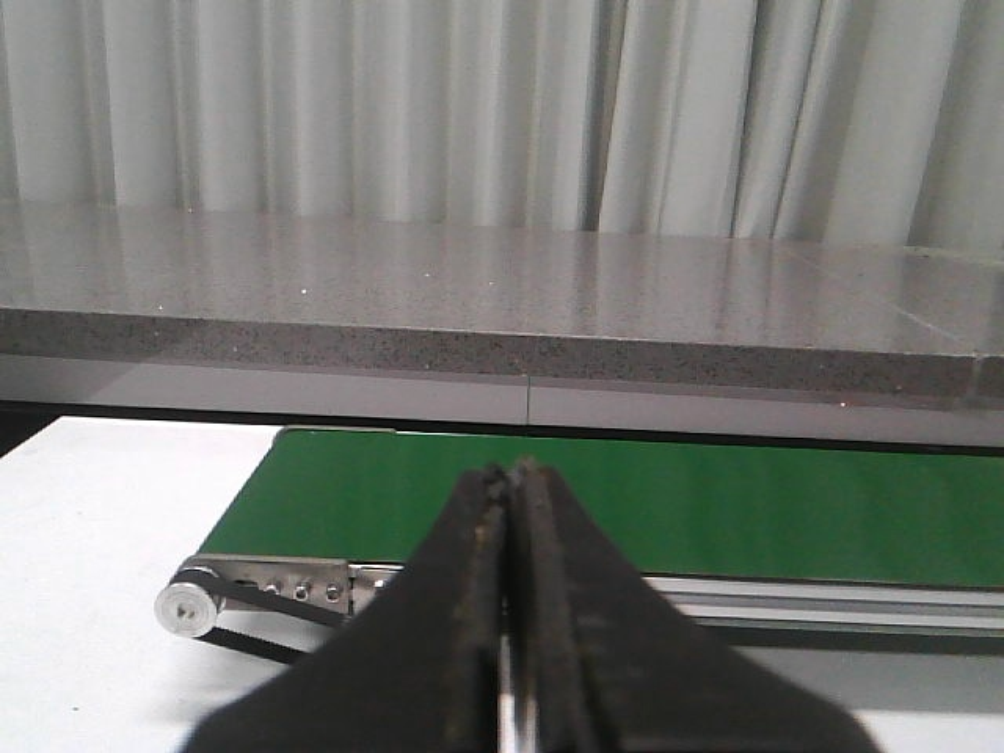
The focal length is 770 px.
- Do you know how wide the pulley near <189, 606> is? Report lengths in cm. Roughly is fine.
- The width across the pulley near <189, 606> works out to 3 cm.
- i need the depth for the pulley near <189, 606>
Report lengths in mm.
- From the lens, the pulley near <189, 606> is about 345 mm away.
